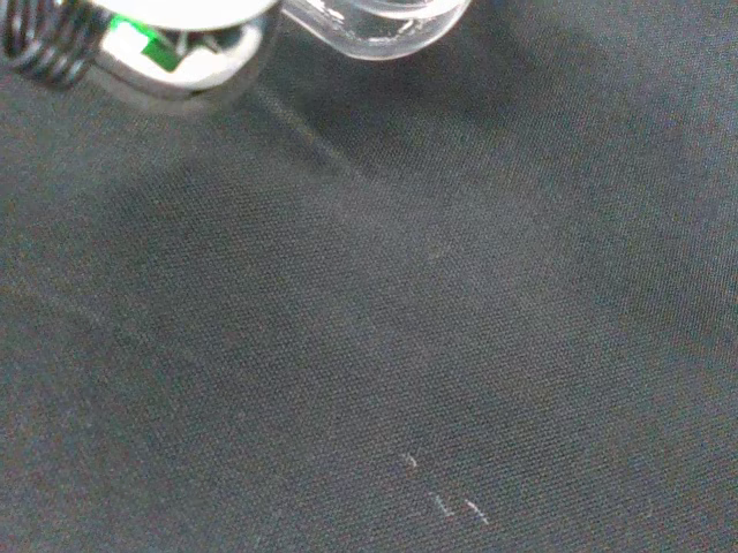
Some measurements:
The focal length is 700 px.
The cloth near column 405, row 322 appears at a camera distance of 14.0 cm.
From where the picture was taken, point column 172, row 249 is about 13.6 cm away.
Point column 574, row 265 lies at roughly 15.2 cm from the camera.
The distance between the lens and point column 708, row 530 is 13.9 cm.
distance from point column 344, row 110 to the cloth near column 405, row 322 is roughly 4.9 cm
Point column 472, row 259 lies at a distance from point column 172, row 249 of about 6.1 cm.
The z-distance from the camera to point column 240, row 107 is 14.8 cm.
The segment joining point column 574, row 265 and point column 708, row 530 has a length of 5.8 cm.
